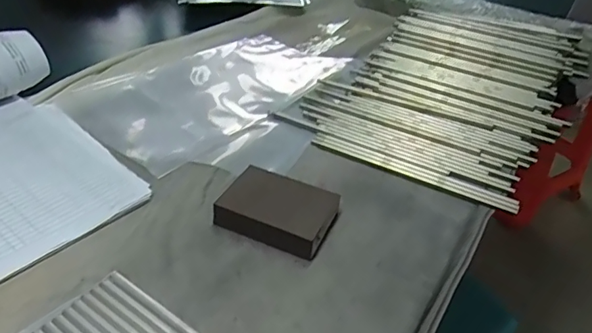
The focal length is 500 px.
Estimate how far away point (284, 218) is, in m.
0.442
